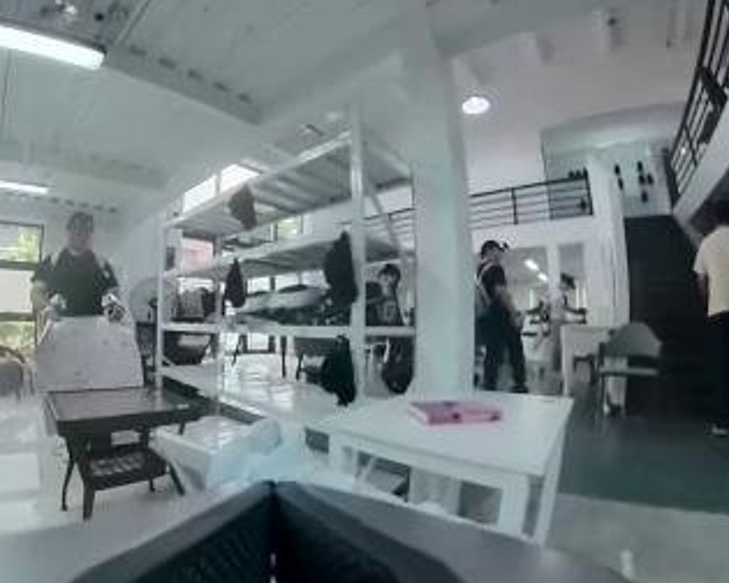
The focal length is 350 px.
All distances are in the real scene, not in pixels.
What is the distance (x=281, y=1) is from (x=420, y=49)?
0.86 meters

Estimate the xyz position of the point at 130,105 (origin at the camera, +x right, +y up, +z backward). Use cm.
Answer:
(-191.6, 166.2, -237.2)

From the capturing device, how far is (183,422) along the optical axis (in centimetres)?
137.8

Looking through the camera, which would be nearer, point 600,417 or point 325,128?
point 600,417

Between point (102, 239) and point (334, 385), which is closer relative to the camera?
point (334, 385)

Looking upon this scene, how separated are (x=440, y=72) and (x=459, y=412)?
175.4cm

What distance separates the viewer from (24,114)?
200.8 centimetres

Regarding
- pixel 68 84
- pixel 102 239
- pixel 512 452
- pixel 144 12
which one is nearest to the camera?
pixel 512 452

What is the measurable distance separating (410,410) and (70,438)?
1.31m

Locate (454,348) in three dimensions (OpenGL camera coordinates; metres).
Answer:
(0.424, -0.259, -1.634)

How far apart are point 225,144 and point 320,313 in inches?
93.86

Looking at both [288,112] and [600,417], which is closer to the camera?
[288,112]

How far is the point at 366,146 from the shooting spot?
1595 millimetres

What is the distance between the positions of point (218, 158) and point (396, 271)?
225.1 cm

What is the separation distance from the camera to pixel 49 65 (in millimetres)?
1642

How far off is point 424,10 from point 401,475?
8.935 ft

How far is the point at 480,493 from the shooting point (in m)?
1.96

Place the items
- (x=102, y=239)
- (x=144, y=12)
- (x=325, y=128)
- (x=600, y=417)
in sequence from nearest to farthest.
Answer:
1. (x=144, y=12)
2. (x=600, y=417)
3. (x=102, y=239)
4. (x=325, y=128)

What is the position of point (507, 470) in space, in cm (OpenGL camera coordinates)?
(32.3, -37.8, -70.3)

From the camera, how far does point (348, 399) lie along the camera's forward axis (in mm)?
1351

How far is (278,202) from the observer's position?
227.4 cm

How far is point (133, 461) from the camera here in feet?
4.57

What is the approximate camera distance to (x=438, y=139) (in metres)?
1.77
